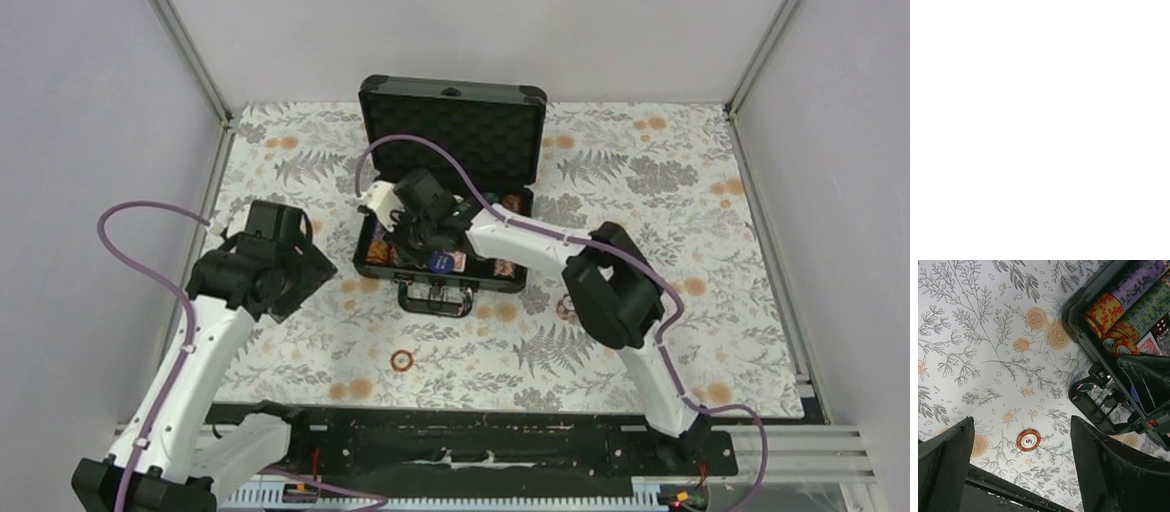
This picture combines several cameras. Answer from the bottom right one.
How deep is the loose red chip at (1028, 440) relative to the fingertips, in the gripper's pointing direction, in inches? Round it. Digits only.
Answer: 4
